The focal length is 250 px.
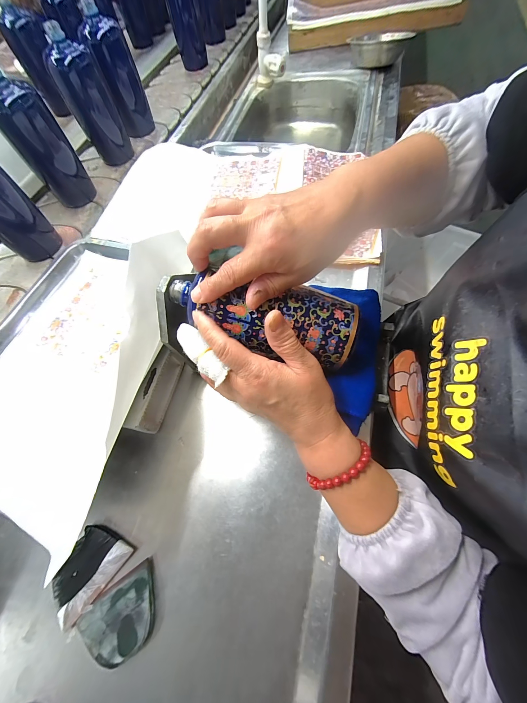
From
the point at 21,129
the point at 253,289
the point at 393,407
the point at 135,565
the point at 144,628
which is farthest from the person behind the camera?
the point at 21,129

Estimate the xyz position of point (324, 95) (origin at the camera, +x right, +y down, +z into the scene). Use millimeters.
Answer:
(178, -753, 735)

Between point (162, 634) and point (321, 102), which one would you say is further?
point (321, 102)

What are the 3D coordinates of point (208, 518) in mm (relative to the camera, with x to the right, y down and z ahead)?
(-60, 185, 276)

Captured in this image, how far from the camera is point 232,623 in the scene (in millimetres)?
242

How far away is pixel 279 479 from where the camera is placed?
284 millimetres

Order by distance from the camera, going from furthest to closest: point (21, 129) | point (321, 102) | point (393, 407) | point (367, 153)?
point (321, 102)
point (367, 153)
point (21, 129)
point (393, 407)

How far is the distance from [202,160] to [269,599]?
76.3 cm

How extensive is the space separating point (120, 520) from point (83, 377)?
6.94 inches

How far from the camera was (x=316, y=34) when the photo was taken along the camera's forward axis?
2.548 ft

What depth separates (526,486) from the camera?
0.492ft

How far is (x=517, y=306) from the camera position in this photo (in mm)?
180

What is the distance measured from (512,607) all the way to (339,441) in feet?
0.465

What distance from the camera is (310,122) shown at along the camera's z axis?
74.7 cm

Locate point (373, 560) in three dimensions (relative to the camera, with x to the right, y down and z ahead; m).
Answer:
(0.085, 0.161, 0.192)

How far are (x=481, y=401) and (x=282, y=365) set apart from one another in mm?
149

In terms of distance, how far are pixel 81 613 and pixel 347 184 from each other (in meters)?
0.472

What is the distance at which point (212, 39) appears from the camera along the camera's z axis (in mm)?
877

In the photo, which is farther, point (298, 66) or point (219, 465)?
point (298, 66)

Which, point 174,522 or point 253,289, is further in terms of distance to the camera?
point 174,522

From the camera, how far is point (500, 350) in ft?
0.608

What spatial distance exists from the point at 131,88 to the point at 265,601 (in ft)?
3.114

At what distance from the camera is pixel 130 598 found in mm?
251
